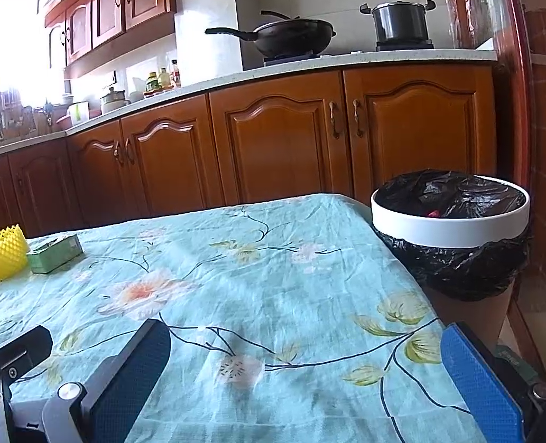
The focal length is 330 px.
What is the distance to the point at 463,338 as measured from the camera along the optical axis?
0.089 metres

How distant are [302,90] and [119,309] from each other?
0.854 metres

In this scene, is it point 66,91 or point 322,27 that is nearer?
point 322,27

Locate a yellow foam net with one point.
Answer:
[4, 257]

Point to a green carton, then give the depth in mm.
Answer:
[54,255], 408 mm

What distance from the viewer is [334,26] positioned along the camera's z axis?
1.315 metres

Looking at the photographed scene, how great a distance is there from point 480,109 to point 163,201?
3.912 feet

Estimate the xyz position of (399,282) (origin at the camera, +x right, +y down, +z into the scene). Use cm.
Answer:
(10.1, 4.9, 24.5)

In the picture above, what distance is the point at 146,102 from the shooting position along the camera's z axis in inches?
45.02

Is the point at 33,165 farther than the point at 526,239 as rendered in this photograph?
Yes

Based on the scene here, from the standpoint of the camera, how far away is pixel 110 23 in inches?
55.08

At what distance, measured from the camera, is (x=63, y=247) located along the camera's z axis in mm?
428

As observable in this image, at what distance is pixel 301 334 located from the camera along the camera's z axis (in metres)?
0.208

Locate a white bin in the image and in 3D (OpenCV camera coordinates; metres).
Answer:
(453, 224), at (0.170, 0.002, 0.274)

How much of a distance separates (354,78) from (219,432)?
0.941m

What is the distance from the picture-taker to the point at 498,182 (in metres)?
0.371

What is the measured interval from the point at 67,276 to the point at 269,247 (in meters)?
0.278

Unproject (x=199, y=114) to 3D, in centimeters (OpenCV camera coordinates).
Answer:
(-26.7, -37.7, 109.5)

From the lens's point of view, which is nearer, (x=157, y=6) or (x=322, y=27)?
(x=322, y=27)

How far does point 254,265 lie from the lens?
324 mm
